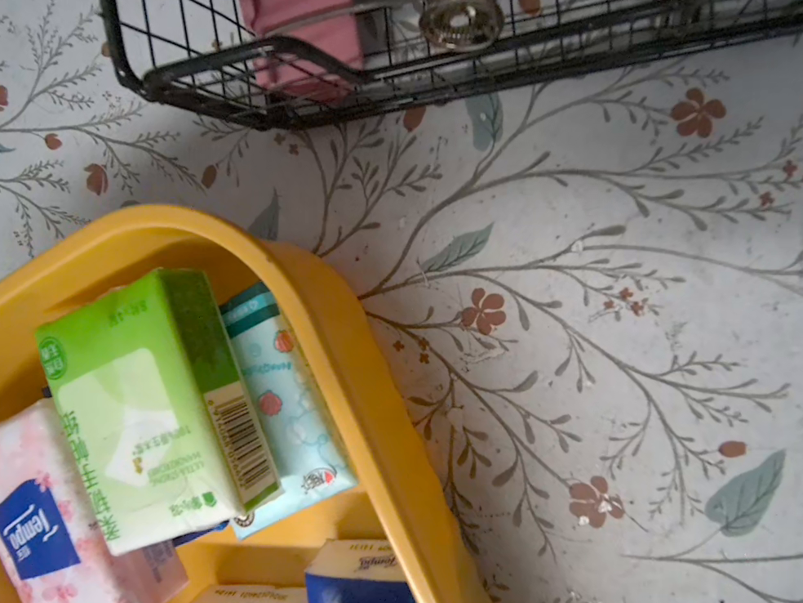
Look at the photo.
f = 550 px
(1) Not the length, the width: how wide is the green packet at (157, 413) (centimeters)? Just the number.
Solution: 5.6
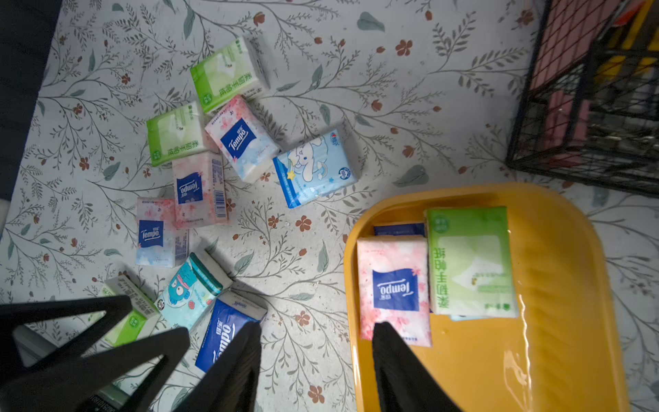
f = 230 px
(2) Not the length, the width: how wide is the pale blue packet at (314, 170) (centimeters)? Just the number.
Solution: 7.3
